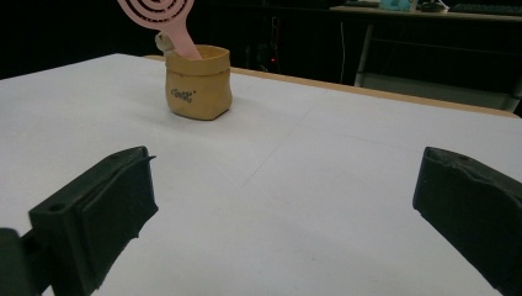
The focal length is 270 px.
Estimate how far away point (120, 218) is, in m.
0.07
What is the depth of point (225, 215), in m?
0.20
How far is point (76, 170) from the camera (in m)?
0.24
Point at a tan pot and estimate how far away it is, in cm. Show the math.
Pixel: (198, 93)
Edge pixels: (166, 82), (229, 82)
Size in the image = 229 - 166 = 63 px
True size ~ 7.6 cm
Distance = focal length * true size / size in the image = 270 * 7.6 / 63 = 32.6 cm
